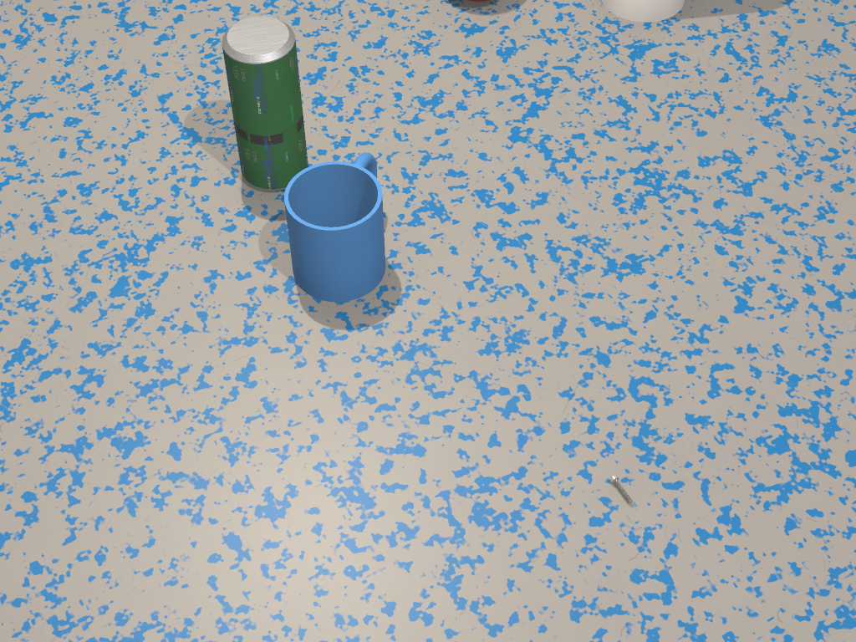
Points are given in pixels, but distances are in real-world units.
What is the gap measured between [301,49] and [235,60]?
218 millimetres

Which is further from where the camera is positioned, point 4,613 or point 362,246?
point 362,246

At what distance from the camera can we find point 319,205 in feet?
3.329

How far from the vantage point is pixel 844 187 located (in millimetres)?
1075

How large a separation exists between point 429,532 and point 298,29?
0.527m

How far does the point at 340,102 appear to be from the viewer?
1145 millimetres

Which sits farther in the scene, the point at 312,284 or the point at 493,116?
the point at 493,116

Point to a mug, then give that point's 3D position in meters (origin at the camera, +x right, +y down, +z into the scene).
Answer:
(338, 250), at (-0.063, -0.050, 0.960)

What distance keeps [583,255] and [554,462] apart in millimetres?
191

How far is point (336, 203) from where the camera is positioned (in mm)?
1018

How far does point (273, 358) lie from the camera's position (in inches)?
38.13

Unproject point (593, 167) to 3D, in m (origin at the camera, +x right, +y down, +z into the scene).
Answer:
(0.132, -0.122, 1.092)

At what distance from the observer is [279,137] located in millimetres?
1033

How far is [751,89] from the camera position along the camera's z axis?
1152mm

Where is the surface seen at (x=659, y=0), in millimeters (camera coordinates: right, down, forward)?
(202, -280, 1195)

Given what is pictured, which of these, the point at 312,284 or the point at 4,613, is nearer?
the point at 4,613

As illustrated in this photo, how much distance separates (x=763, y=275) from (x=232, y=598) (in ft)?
1.494

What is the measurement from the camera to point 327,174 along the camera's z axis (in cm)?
99.4
